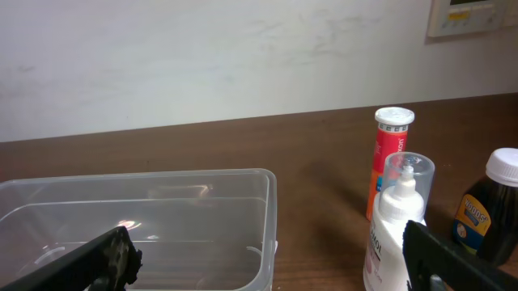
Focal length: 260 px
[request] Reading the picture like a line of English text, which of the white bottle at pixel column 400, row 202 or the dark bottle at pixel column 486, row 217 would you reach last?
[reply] The dark bottle.
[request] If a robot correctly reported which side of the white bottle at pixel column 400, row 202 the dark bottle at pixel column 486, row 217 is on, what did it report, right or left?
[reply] Right.
